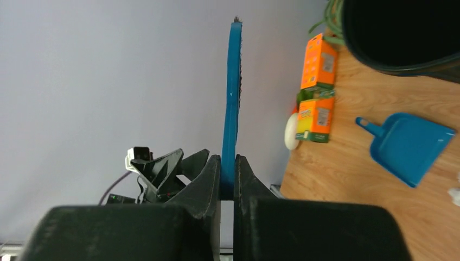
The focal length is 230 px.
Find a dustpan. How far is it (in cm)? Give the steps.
Pixel: (411, 141)
Edge pixels: (378, 162), (413, 115)
Apparent size = √((413 - 378)² + (162 - 115)²) = 59 px
Physical size ≈ 11.7 cm
Distance = focal length · physical size / apparent size = 230 · 11.7 / 59 = 45.6 cm
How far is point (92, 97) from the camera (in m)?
0.69
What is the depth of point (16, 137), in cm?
66.3
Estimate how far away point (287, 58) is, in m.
0.82
